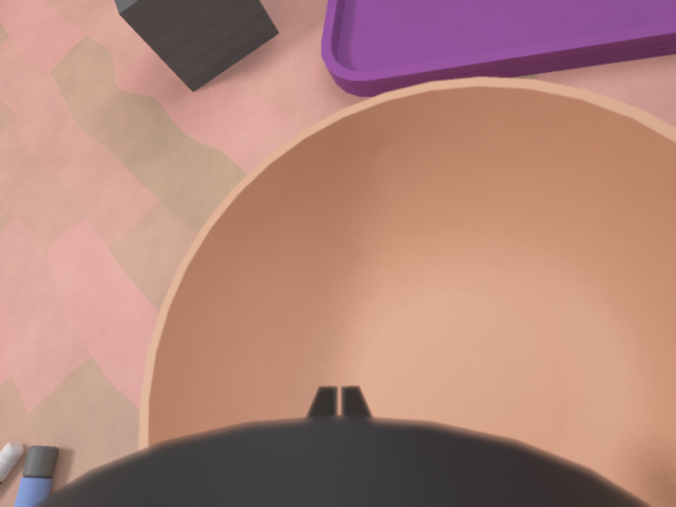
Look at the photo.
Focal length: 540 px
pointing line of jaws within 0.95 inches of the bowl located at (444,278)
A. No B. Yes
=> A. No
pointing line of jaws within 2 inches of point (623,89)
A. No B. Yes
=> A. No
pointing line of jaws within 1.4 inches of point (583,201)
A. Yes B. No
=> B. No
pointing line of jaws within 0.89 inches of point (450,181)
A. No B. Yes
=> A. No
